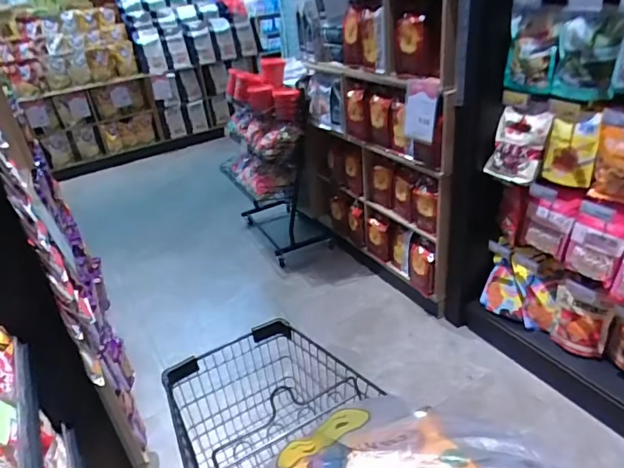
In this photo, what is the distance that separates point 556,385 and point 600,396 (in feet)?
0.450

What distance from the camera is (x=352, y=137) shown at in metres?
2.249

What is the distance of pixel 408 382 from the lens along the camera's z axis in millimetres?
1960

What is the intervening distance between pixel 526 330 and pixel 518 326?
35mm

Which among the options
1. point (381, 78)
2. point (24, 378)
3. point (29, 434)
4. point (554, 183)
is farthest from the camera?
point (381, 78)

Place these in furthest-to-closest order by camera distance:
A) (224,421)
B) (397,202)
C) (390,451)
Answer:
(397,202), (224,421), (390,451)

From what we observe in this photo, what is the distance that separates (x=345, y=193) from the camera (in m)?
2.647

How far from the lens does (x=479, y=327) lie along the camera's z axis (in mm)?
2074

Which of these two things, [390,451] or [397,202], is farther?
[397,202]

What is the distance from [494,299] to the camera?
2.030 meters

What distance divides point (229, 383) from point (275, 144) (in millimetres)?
1512

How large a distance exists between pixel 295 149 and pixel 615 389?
67.71 inches

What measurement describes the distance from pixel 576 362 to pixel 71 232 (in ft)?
6.384

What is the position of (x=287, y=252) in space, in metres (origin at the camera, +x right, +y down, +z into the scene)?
(-0.150, 0.112, 2.866)

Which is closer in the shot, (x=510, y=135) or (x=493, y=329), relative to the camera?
(x=510, y=135)

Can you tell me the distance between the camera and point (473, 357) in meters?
2.015

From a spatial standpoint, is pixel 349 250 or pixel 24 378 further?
pixel 349 250

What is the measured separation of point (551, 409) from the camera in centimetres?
166.1

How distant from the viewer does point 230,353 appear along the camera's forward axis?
45.33 inches

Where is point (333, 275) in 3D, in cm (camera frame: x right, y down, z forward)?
(12.0, 23.7, 266.2)

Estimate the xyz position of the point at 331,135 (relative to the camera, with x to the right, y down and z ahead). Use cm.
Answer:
(10.0, -49.9, 237.8)

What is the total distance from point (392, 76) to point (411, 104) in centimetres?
13.4

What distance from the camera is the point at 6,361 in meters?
0.935
